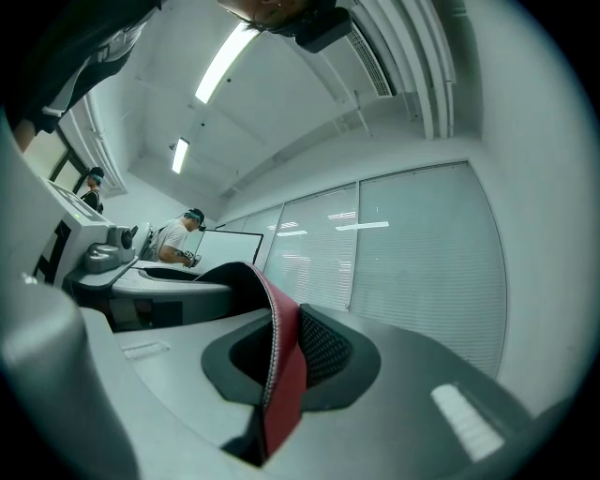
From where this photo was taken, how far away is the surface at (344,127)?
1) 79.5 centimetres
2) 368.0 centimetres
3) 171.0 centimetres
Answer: 3
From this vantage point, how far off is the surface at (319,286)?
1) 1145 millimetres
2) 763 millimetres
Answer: 1
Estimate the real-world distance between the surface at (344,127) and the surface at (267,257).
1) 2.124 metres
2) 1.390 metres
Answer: 1
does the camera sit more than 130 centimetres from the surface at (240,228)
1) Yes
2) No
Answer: 1
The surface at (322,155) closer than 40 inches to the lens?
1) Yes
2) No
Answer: 2
